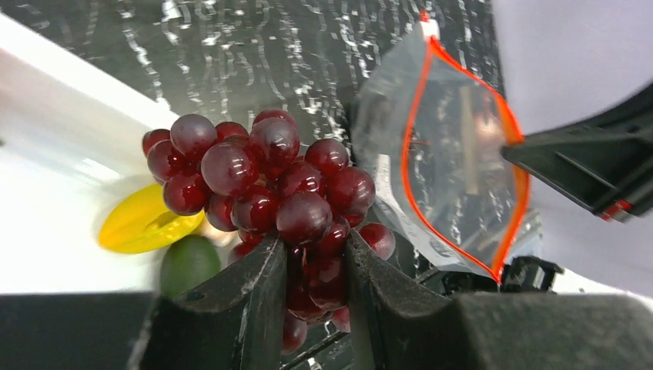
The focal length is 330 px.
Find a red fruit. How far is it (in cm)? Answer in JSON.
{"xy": [349, 184], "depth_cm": 13.1}
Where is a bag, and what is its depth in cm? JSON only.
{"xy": [433, 126], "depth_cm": 27.6}
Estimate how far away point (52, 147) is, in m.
0.297
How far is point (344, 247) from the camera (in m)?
0.125
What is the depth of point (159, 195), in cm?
30.4
